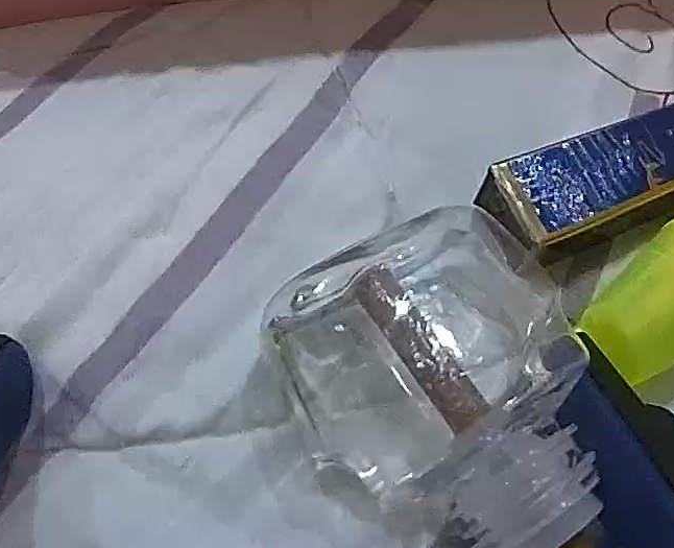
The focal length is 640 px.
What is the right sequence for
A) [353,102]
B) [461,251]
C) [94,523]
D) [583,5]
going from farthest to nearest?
1. [583,5]
2. [353,102]
3. [461,251]
4. [94,523]

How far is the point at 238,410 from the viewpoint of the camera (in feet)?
0.351

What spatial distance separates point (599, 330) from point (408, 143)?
58mm

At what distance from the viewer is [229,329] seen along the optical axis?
11.4 cm

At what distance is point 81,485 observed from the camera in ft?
0.322

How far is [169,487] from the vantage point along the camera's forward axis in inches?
3.92

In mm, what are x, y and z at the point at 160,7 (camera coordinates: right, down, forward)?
(-46, -69, 153)

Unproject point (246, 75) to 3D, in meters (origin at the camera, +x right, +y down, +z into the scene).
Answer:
(-0.021, -0.046, 0.143)

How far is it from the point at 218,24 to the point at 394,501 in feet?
0.390

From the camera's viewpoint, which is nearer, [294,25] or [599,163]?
[599,163]

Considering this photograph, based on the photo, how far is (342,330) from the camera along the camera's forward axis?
0.109 metres

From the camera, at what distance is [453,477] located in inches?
3.85

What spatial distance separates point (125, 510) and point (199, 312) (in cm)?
3.8

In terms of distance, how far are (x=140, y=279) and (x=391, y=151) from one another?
0.193ft

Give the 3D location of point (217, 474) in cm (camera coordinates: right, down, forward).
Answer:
(-1.9, 3.4, 10.2)

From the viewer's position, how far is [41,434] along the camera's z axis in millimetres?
101

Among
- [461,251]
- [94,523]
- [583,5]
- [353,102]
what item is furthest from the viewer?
[583,5]

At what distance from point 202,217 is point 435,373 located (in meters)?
0.054

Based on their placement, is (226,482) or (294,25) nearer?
(226,482)

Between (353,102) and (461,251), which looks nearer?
(461,251)

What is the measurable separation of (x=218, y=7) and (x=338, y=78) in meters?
0.040

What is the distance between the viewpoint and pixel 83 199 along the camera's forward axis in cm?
12.4

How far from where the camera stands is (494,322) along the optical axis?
10.9cm
